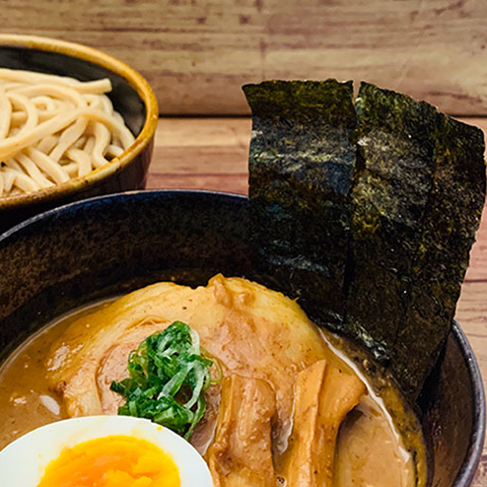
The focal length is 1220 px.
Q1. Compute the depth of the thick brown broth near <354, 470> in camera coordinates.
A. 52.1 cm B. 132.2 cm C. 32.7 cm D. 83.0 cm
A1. C

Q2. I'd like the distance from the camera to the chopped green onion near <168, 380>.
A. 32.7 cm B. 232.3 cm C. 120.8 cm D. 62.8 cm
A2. A

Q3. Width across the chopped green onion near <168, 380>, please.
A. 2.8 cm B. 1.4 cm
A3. A

